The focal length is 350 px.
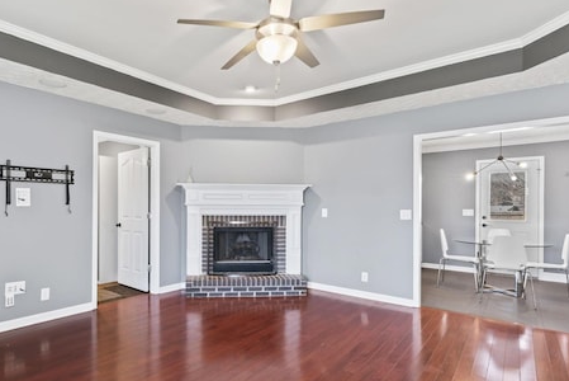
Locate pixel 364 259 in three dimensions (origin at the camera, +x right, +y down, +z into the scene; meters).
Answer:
(1.06, 0.95, 5.02)

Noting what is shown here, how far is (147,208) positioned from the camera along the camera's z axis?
485 centimetres

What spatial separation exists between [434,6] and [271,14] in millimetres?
1351

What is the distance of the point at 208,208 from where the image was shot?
16.7 ft

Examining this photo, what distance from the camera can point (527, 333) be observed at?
3.89m

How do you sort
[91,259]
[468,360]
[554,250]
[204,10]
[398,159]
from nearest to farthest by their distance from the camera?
[204,10]
[468,360]
[91,259]
[398,159]
[554,250]

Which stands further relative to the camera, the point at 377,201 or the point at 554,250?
the point at 554,250

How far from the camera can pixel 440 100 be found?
4377 mm

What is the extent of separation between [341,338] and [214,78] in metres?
3.11

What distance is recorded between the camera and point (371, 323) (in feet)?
13.0

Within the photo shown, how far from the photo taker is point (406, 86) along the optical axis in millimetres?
4125

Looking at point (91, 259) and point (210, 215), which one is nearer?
point (91, 259)

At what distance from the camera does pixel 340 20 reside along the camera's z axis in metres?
2.24

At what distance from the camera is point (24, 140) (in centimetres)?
340

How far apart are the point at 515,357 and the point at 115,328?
3671mm

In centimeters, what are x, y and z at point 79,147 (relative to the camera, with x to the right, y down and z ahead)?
(-241, -50, 387)

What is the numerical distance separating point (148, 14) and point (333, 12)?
4.68 feet

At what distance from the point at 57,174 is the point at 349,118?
3.76 metres

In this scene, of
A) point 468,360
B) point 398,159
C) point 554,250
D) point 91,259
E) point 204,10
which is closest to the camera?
point 204,10

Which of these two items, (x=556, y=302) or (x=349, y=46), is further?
(x=556, y=302)

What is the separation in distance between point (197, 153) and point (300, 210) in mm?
1798

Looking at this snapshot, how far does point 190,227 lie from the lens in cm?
503

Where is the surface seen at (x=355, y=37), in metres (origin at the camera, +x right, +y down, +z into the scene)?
(0.60, -1.34, 3.25)
